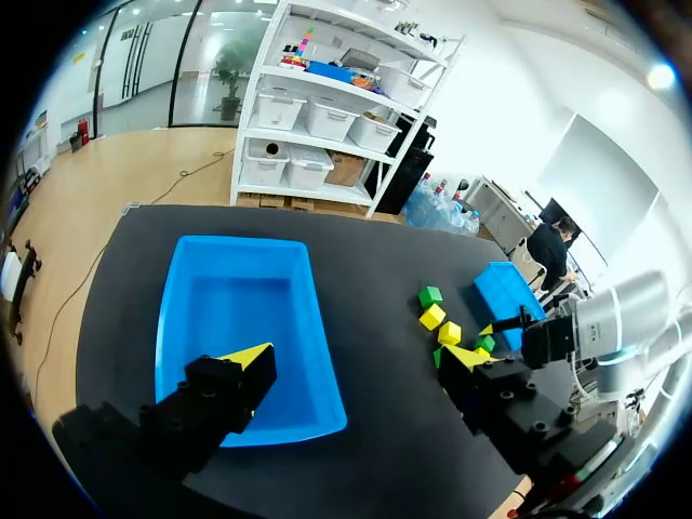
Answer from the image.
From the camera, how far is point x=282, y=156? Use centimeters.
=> 127 centimeters or so.
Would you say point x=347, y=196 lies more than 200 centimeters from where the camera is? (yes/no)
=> no
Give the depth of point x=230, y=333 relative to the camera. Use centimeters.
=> Roughly 24 centimeters.
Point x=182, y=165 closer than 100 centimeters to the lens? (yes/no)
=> no
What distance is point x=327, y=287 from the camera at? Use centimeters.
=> Looks like 35 centimeters.
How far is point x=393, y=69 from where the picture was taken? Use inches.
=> About 42 inches from the camera.
